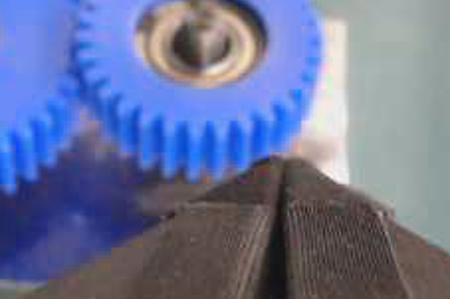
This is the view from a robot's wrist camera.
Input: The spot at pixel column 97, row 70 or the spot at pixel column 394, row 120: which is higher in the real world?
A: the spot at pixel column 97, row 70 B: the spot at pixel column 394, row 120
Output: A
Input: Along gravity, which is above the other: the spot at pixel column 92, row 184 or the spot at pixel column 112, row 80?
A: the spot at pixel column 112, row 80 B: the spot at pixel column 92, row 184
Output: A
